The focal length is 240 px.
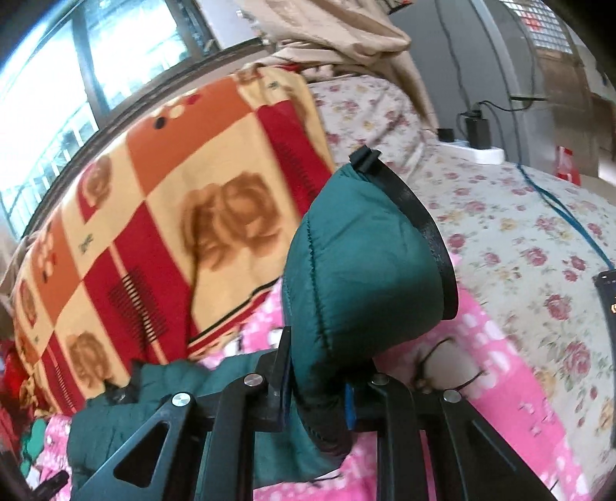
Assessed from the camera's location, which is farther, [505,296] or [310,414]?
[505,296]

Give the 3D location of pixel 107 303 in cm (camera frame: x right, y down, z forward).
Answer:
(-41.5, 6.1, 35.2)

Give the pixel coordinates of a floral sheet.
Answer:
(520, 239)

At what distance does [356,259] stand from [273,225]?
299 millimetres

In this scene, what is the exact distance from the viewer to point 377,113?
373 mm

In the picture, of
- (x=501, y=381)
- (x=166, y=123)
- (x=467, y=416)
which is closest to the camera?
(x=467, y=416)

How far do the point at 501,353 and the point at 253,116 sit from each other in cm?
44.6

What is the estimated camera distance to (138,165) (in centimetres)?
33.1

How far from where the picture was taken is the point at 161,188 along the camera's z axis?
34.6cm

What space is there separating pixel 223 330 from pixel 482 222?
1.357ft

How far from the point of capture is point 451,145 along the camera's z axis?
0.416 metres

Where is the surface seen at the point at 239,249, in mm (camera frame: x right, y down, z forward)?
(-115, -39, 372)

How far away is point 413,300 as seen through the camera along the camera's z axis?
8.1cm

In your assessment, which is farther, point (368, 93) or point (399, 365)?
point (368, 93)

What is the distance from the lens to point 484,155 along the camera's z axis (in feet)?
1.109

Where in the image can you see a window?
[57,77]

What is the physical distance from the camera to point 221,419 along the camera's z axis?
0.057m

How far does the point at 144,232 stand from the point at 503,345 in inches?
20.09

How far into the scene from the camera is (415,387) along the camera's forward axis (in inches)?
5.83
